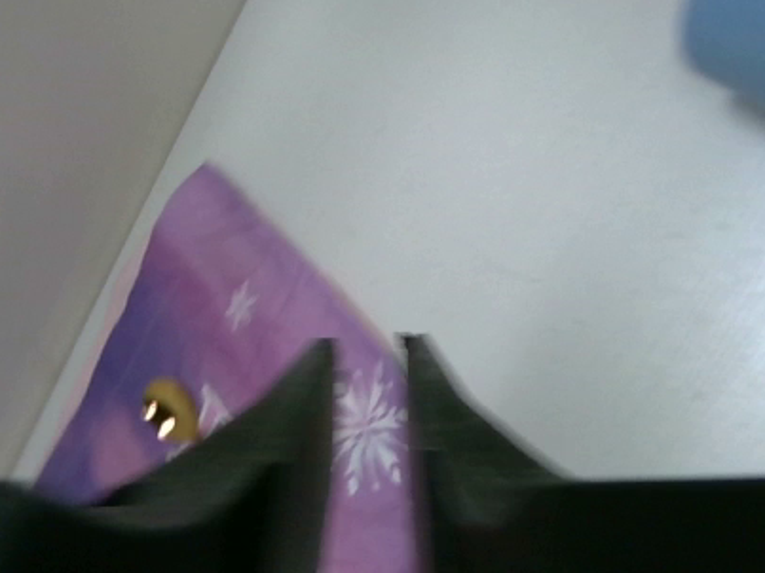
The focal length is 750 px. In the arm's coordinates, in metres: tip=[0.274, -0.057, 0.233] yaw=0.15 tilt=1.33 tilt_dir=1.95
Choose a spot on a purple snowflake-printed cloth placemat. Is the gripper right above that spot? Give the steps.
Purple snowflake-printed cloth placemat: pixel (226, 302)
Going straight down, the gripper lands at: (755, 444)
Gap right in the image ≈ -0.331 m
Gap up in the image ≈ 0.128 m
Image right, in the arm's axes = (cos(yaw), sin(yaw)) = (cos(0.15), sin(0.15)) = (0.989, 0.149)
Image up, in the arm's axes = (-sin(yaw), cos(yaw)) = (-0.149, 0.989)
Move = gap right · image right + gap up · image up = -0.331 · (0.989, 0.149) + 0.128 · (-0.149, 0.989) = (-0.346, 0.077) m
Target = tip + move = (0.274, -0.057) + (-0.346, 0.077) = (-0.072, 0.020) m
Distance to move = √((-0.346)² + 0.077²) = 0.354 m
Lined up (within 0.02 m)? 0.354 ≥ 0.02, so no
